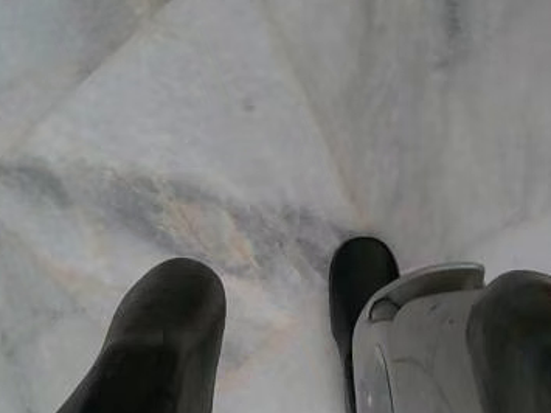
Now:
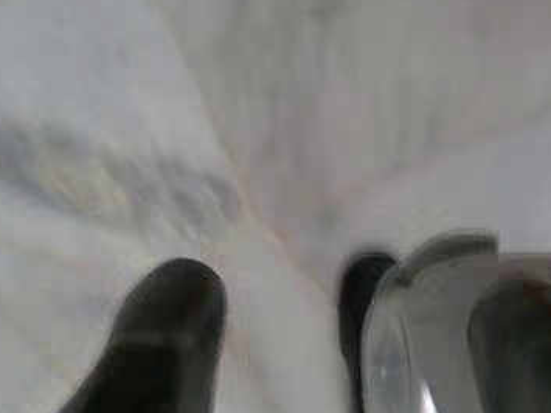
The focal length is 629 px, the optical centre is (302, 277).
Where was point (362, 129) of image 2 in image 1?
[488, 179]
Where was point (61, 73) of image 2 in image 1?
[188, 125]
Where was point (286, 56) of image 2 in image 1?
[412, 107]
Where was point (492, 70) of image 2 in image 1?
out of view
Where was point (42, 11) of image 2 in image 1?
[170, 65]
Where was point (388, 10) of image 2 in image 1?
[514, 61]
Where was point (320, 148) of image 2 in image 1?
[446, 198]
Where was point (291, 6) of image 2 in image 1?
[417, 58]
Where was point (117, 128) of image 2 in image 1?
[243, 179]
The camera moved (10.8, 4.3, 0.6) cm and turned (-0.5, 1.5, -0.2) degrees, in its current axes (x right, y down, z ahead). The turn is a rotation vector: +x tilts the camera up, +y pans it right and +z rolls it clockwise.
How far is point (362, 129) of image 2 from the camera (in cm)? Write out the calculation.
Match in image 1: (488, 179)
Lens distortion: small
With the camera's turn undone = (488, 179) rotated by (0.5, -1.5, 0.2) degrees = (471, 175)
Parallax in x = 471 - 362 = 109 px
Pixels from centre = 471 - 302 = 169 px
Depth = (focal length · move right - pixels from centre · move ahead) / parallax = (629 · 10.8 - 169 · 0.6) / 109 = (6793.2 - 101.4) / 109 = 6691.8 / 109 = 61.4 cm
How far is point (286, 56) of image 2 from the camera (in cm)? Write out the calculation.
Match in image 1: (412, 107)
Lens distortion: small
With the camera's turn undone = (412, 107) rotated by (0.5, -1.5, 0.2) degrees = (396, 102)
Parallax in x = 396 - 286 = 110 px
Pixels from centre = 396 - 302 = 94 px
Depth = (focal length · move right - pixels from centre · move ahead) / parallax = (629 · 10.8 - 94 · 0.6) / 110 = (6793.2 - 56.4) / 110 = 6736.8 / 110 = 61.2 cm
